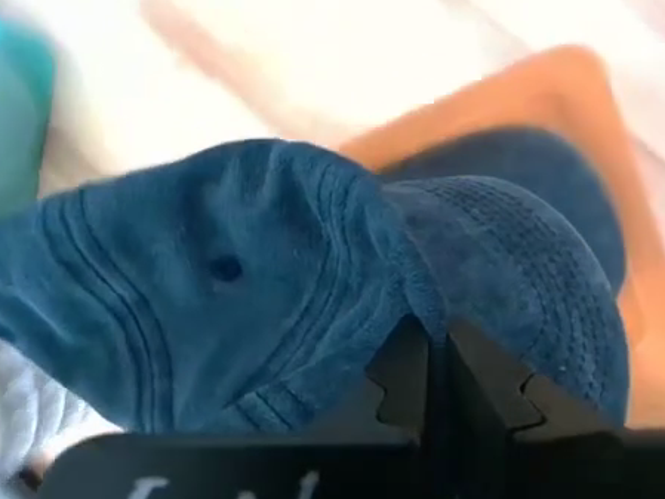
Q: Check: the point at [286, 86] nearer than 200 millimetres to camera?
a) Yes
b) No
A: b
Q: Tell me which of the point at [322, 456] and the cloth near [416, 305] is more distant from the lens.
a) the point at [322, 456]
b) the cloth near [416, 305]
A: b
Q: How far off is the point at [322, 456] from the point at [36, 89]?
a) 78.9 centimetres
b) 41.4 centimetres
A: b
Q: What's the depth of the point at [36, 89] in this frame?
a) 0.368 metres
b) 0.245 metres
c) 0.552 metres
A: a
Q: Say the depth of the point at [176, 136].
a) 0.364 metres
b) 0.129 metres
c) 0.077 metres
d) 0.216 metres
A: a
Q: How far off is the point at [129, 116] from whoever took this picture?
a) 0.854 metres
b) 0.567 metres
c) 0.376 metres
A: c
